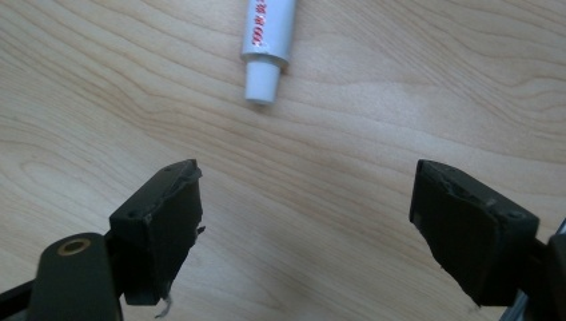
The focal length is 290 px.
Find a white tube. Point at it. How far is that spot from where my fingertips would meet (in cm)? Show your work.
Where the fingertips would meet: at (305, 177), depth ~ 11.2 cm
White tube: at (267, 35), depth ~ 11.7 cm
Ahead = object depth - fingertip depth = 11.7 - 11.2 = 0.5 cm
Right of the fingertips ~ -1.5 cm
Down from the fingertips ~ -5.7 cm
Straight-line distance = sqrt(ahead**2 + right**2 + down**2) = sqrt(0.5**2 + (-1.5)**2 + (-5.7)**2) = 5.9 cm
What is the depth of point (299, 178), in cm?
14.4
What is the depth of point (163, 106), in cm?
14.2
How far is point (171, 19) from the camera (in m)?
0.138
